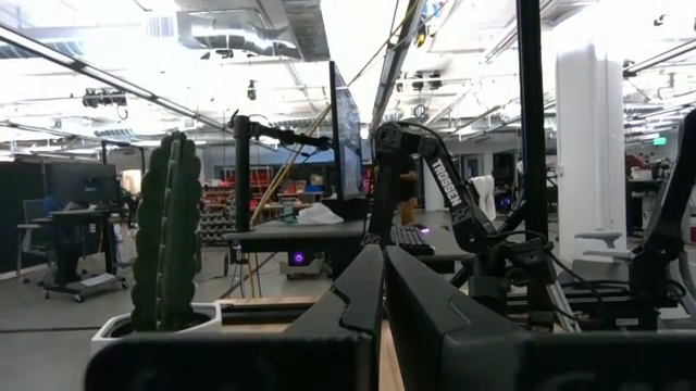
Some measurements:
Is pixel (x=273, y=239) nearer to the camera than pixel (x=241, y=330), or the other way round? pixel (x=241, y=330)
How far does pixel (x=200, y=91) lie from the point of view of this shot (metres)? 4.79 m
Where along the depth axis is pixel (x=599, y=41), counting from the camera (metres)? 3.11 m
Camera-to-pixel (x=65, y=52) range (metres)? 3.51 m
